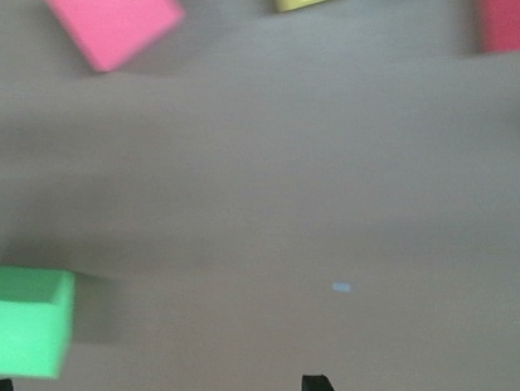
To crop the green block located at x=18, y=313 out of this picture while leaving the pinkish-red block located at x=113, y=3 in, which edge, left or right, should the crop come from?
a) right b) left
b
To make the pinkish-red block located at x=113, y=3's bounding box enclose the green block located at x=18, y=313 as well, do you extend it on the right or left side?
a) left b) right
a
